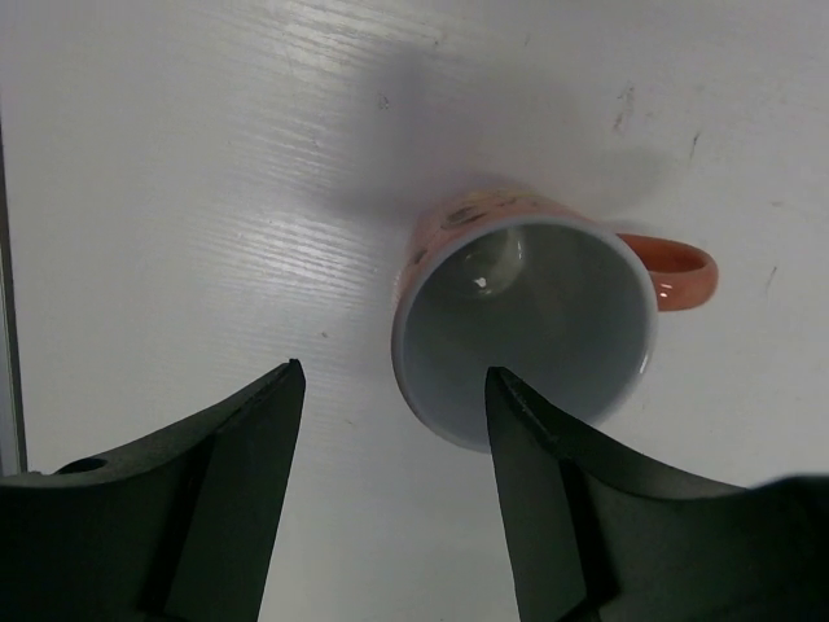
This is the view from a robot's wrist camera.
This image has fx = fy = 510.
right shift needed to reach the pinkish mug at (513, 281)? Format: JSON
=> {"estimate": true}
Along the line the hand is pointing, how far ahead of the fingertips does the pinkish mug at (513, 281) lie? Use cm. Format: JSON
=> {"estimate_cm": 9.0}
